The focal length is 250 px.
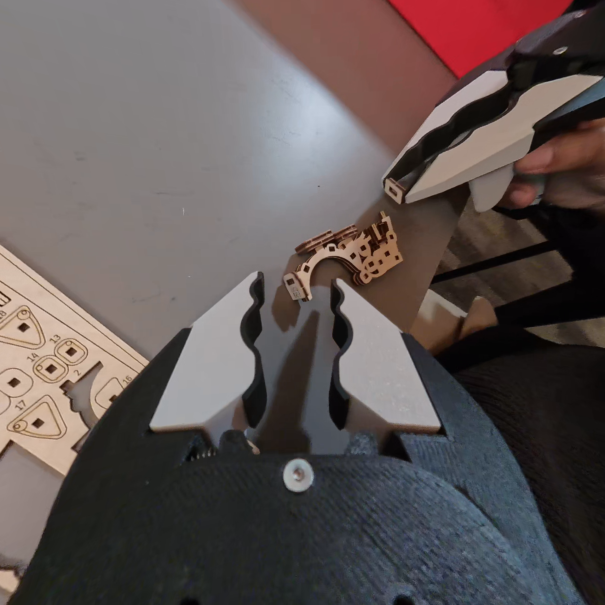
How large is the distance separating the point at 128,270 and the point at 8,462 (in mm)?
92

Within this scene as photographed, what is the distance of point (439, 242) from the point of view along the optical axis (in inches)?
8.34

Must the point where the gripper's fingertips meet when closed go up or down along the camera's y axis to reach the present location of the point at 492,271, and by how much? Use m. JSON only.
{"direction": "up", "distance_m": 0.148}

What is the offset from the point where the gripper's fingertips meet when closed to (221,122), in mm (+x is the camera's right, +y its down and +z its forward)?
(-52, -100, 9)

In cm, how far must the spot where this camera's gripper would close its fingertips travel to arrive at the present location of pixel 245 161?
8.5

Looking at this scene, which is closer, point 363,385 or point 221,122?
point 363,385

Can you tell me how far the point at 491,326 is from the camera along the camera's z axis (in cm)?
30.1

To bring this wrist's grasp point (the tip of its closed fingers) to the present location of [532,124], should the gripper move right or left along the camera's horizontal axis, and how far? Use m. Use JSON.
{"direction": "right", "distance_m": 0.118}

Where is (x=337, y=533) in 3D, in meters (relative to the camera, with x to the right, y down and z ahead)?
(0.006, 0.039, 0.043)

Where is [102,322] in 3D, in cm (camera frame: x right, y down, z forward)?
(-9.8, 1.0, 12.4)

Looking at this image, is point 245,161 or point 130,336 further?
point 245,161

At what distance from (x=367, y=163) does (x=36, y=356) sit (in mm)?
231

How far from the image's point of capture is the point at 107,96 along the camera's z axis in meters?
0.141

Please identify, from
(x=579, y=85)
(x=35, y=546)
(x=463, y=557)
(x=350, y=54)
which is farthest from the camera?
(x=350, y=54)

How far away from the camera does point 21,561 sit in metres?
0.102

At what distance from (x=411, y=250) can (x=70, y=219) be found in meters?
0.215

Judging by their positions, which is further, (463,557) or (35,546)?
(35,546)

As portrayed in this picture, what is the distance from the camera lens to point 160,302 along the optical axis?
0.440 feet

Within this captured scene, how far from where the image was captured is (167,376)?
7.5cm

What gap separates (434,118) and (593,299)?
12.20 inches

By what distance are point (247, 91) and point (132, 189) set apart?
10.4 centimetres

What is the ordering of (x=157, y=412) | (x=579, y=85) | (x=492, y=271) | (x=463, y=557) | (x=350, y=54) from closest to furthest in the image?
(x=463, y=557) → (x=157, y=412) → (x=579, y=85) → (x=350, y=54) → (x=492, y=271)

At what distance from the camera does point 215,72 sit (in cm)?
16.6

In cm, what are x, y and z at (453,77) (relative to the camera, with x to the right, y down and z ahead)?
(15.1, -22.6, 25.4)

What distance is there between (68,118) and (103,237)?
2.62 inches

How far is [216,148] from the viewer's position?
0.158 m

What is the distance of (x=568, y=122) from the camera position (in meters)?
0.128
